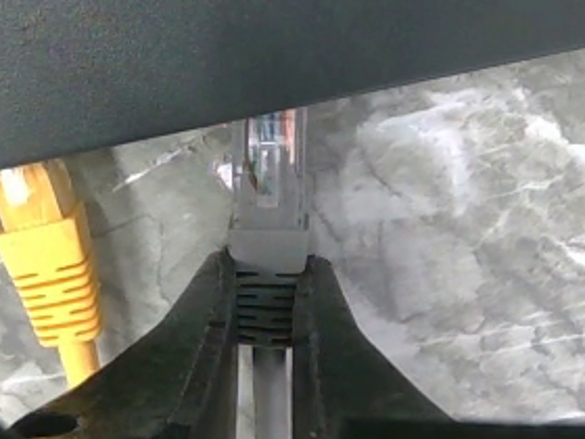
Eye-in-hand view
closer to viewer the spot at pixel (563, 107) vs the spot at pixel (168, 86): the spot at pixel (168, 86)
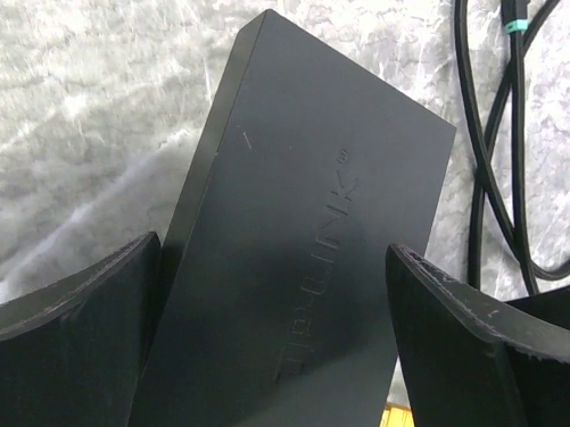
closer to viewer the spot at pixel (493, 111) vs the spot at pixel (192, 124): the spot at pixel (192, 124)
